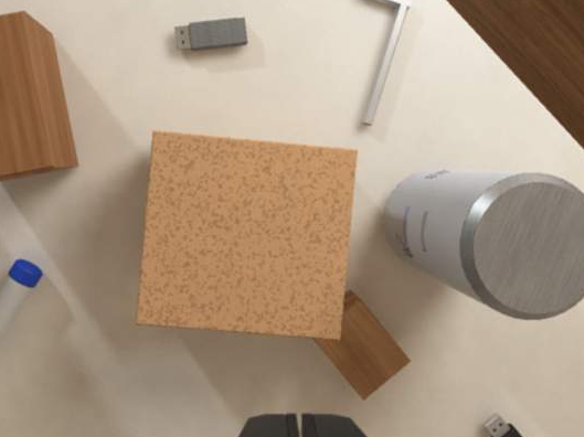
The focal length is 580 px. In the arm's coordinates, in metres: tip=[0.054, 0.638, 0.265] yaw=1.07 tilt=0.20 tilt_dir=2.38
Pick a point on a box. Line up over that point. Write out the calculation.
Box: at (246, 235)
Where the gripper would land: (237, 246)
Offset right in the picture: about 0.005 m
Offset up in the picture: about 0.006 m
Picture right, in the arm's axes = (cos(yaw), sin(yaw)) = (cos(1.07), sin(1.07)) = (0.480, 0.877)
Picture up, in the arm's axes = (-sin(yaw), cos(yaw)) = (-0.877, 0.480)
Move = offset right * picture right + offset up * picture up = 0.005 * (0.480, 0.877) + 0.006 * (-0.877, 0.480) = (-0.003, 0.007) m
Target = tip + move = (0.054, 0.638) + (-0.003, 0.007) = (0.051, 0.645) m
Length of the move = sqrt((-0.003)^2 + 0.007^2) = 0.008 m
Lined up before the move (within 0.02 m)? 0.008 < 0.02, so yes
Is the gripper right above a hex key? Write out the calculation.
Hex key: at (388, 46)
Where the gripper would land: (237, 246)
Offset right in the picture: about 0.098 m
Offset up in the picture: about 0.116 m
Picture right, in the arm's axes = (cos(yaw), sin(yaw)) = (cos(1.07), sin(1.07)) = (0.480, 0.877)
Picture up, in the arm's axes = (-sin(yaw), cos(yaw)) = (-0.877, 0.480)
Move = offset right * picture right + offset up * picture up = 0.098 * (0.480, 0.877) + 0.116 * (-0.877, 0.480) = (-0.055, 0.142) m
Target = tip + move = (0.054, 0.638) + (-0.055, 0.142) = (-0.001, 0.780) m
Length of the move = sqrt((-0.055)^2 + 0.142^2) = 0.152 m
Lined up (within 0.02 m)? 0.152 >= 0.02, so no
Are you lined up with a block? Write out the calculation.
Block: at (363, 349)
Where the gripper would land: (237, 246)
Offset right in the picture: about 0.077 m
Offset up in the picture: about -0.068 m
Picture right, in the arm's axes = (cos(yaw), sin(yaw)) = (cos(1.07), sin(1.07)) = (0.480, 0.877)
Picture up, in the arm's axes = (-sin(yaw), cos(yaw)) = (-0.877, 0.480)
Move = offset right * picture right + offset up * picture up = 0.077 * (0.480, 0.877) + (-0.068) * (-0.877, 0.480) = (0.097, 0.035) m
Target = tip + move = (0.054, 0.638) + (0.097, 0.035) = (0.151, 0.673) m
Length of the move = sqrt(0.097^2 + 0.035^2) = 0.103 m
Lined up (within 0.02 m)? 0.103 >= 0.02, so no
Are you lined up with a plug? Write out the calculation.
Plug: at (212, 34)
Where the gripper would land: (237, 246)
Offset right in the picture: about -0.012 m
Offset up in the picture: about 0.122 m
Picture right, in the arm's axes = (cos(yaw), sin(yaw)) = (cos(1.07), sin(1.07)) = (0.480, 0.877)
Picture up, in the arm's axes = (-sin(yaw), cos(yaw)) = (-0.877, 0.480)
Move = offset right * picture right + offset up * picture up = -0.012 * (0.480, 0.877) + 0.122 * (-0.877, 0.480) = (-0.113, 0.048) m
Target = tip + move = (0.054, 0.638) + (-0.113, 0.048) = (-0.059, 0.686) m
Length of the move = sqrt((-0.113)^2 + 0.048^2) = 0.123 m
Lined up (within 0.02 m)? 0.123 >= 0.02, so no
